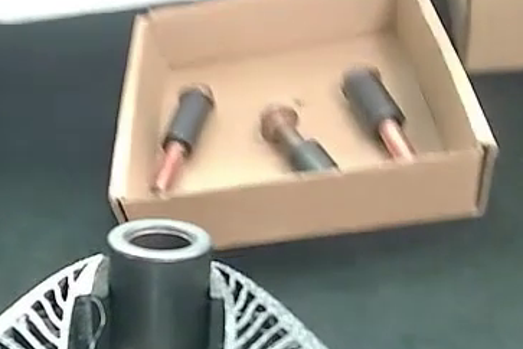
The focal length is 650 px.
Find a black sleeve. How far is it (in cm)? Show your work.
Pixel: (159, 338)
Opposite edges: (110, 328), (209, 328)
Apparent size = 209 - 110 = 99 px
True size ~ 1.9 cm
Distance = focal length * true size / apparent size = 650 * 1.9 / 99 = 12.5 cm
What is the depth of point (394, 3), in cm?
36.7
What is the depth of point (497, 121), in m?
0.318
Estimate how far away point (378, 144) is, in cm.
31.4
